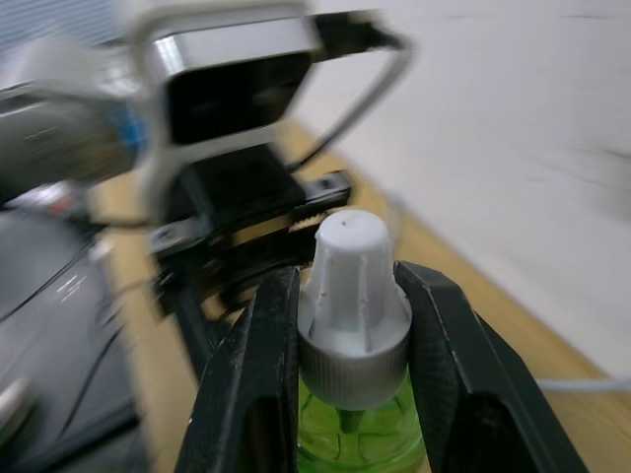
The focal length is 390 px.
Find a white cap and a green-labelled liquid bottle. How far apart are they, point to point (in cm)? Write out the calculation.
White cap: at (353, 309), depth: about 7.7 cm
Green-labelled liquid bottle: at (340, 370), depth: about 7.8 cm
Gap in the image plane: about 1.3 cm
Depth gap = 7.8 - 7.7 = 0.1 cm
Distance = sqrt(gap in the image plane^2 + depth gap^2) = sqrt(1.3^2 + 0.1^2) = 1.3 cm
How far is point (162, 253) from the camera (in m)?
0.126
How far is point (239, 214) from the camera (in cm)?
12.8
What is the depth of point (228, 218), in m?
0.127
